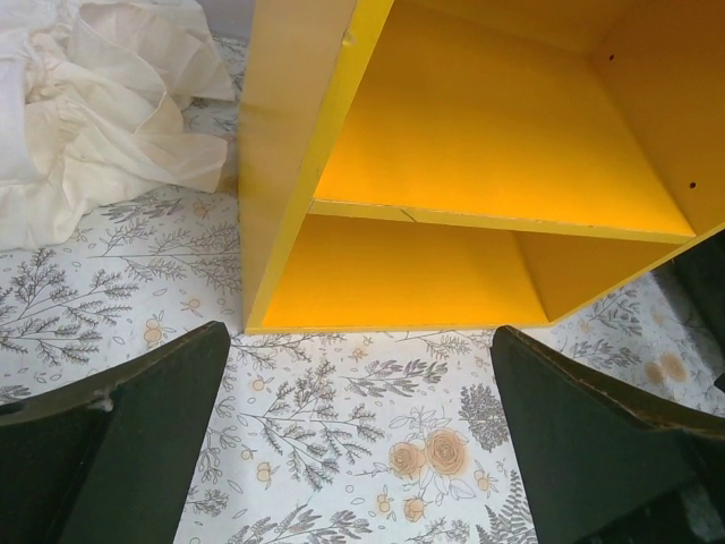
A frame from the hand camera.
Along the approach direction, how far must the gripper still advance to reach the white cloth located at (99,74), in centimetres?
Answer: Looks like 29.9 cm.
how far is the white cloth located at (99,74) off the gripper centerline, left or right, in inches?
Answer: Just about 9.0 in to the left.
